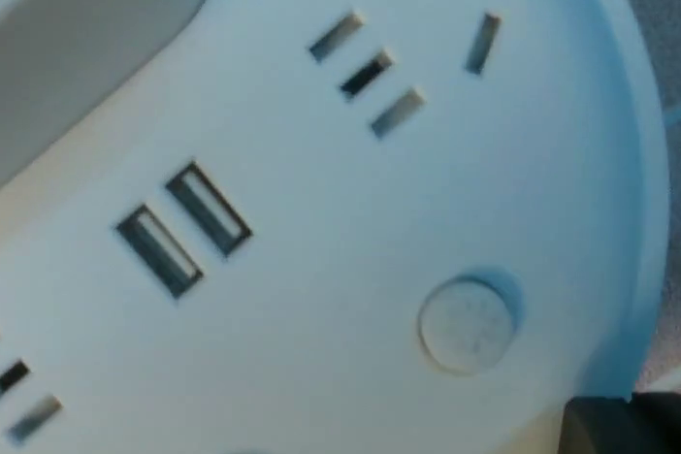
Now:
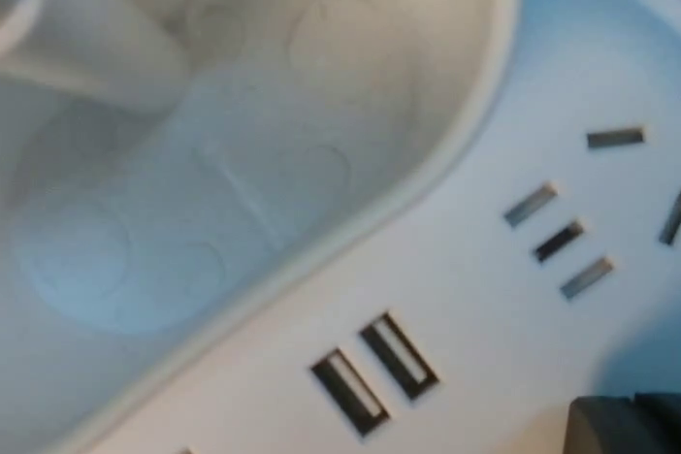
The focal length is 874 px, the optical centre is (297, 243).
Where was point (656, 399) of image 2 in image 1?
on the gripper
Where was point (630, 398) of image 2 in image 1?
on the gripper
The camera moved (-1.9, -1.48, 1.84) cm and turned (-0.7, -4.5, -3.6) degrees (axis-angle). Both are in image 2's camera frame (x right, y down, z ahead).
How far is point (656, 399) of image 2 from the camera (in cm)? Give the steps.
Match in image 1: it moves with the camera, so can't triangulate
Depth by eye ≈ 9.4 cm
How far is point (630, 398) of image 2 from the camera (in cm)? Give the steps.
Match in image 1: it moves with the camera, so can't triangulate
Depth by eye ≈ 9.6 cm
